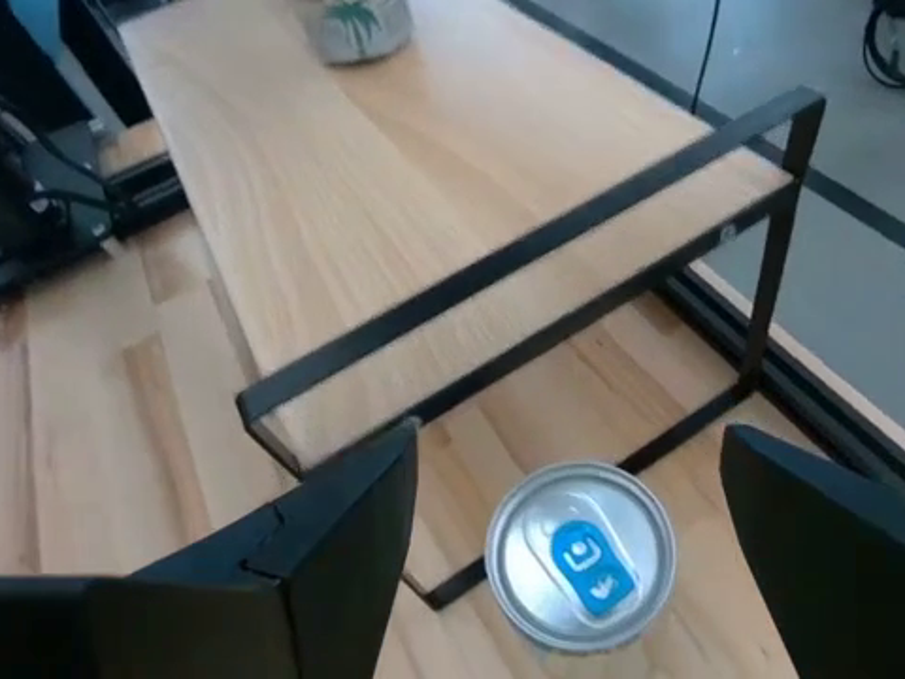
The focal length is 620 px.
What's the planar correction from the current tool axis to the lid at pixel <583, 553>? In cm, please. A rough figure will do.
Right 1 centimetre, down 6 centimetres.
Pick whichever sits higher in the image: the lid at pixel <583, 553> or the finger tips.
In the image, the finger tips appear higher than the lid at pixel <583, 553>.
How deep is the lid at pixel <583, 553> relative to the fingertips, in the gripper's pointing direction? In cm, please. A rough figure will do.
4 centimetres.
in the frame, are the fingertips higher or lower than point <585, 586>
The fingertips are higher in the frame.
